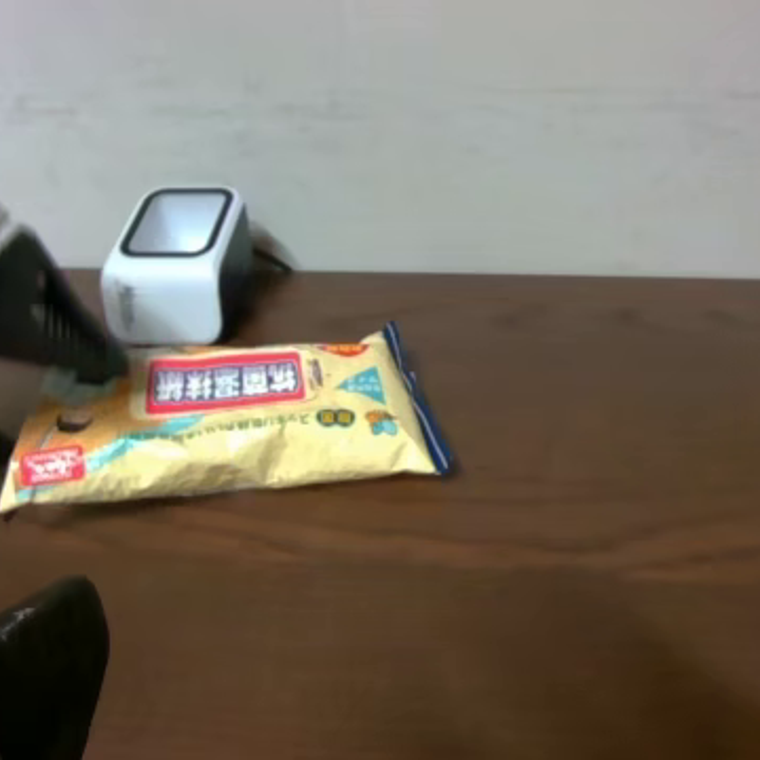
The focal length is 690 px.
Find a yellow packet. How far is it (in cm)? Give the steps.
Pixel: (279, 414)
Edges: (19, 435), (421, 398)
Size in the image = sqrt((421 - 19)^2 + (435 - 398)^2) = 404 px
Physical size: about 21.6 cm
Depth = focal length * physical size / size in the image = 690 * 21.6 / 404 = 36.9 cm
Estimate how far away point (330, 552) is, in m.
0.325
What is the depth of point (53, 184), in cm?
59.2
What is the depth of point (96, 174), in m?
0.584
